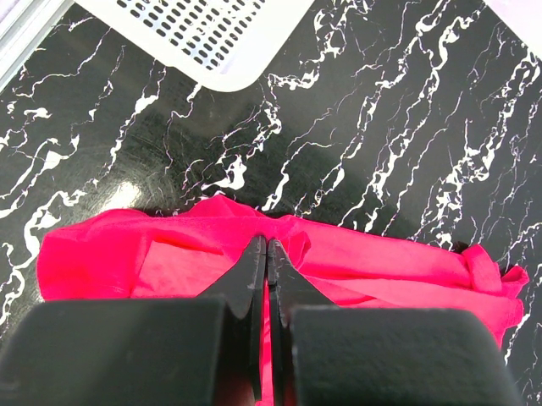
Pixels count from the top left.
When the surface at [2, 271] and the surface at [367, 27] are compared by distance to the camera, the closer is the surface at [2, 271].
The estimated depth of the surface at [349, 124] from the camera is 0.415 metres.
Relative to the camera, the surface at [293, 134] sits at a depth of 0.397 metres.
Comparing the surface at [138, 247] with the surface at [295, 55], the object at greater depth is the surface at [295, 55].
As the crow flies, the surface at [254, 116] to the surface at [295, 55] is 0.092 metres.
Relative to the camera, the surface at [254, 116] sits at a depth of 0.384 metres.
Between the surface at [293, 134] and the surface at [138, 247], the distance is 0.216 metres.
The distance separating the surface at [2, 271] and the surface at [349, 124] is roughly 0.410 metres.
